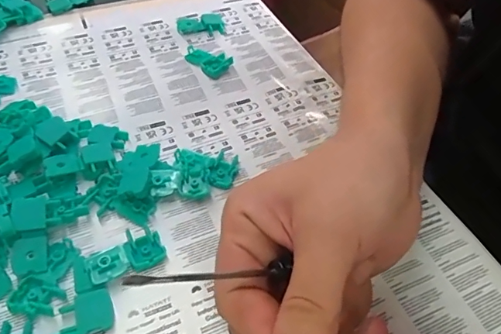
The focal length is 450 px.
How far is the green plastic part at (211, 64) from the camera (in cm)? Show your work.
Edge pixels: (187, 50), (228, 69)
Physical size ~ 3.9 cm
Apparent size = sqrt((228 - 187)**2 + (69 - 50)**2) = 45 px
Distance from the camera = focal length * physical size / apparent size = 450 * 3.9 / 45 = 39.0 cm
